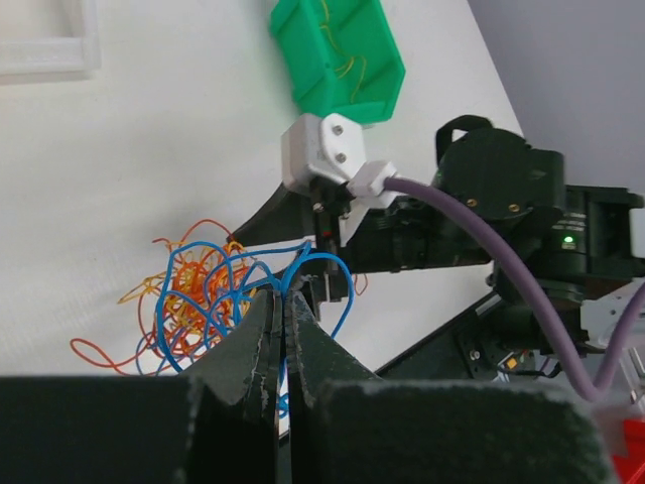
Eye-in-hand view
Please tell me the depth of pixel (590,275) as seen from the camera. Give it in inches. 11.0 inches
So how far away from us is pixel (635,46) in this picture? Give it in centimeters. 67.4 centimeters
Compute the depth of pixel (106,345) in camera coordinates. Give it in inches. 15.2 inches
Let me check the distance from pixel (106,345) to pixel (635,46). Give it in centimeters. 81.9 centimeters
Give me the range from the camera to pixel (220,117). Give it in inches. 19.5 inches
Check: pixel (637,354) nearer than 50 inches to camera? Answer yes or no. Yes
